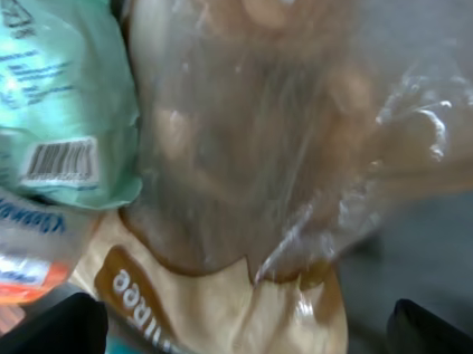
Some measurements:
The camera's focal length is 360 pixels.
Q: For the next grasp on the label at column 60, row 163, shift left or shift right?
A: left
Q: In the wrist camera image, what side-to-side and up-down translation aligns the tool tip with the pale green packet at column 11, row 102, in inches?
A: left 3.1 inches and up 1.7 inches
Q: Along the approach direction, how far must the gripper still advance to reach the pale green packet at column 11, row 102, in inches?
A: 2.1 inches
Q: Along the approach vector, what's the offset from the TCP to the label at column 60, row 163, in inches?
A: 1.8 inches
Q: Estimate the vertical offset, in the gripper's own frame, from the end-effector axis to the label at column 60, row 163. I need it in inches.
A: up 1.0 inches
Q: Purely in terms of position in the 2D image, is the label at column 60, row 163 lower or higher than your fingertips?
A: higher
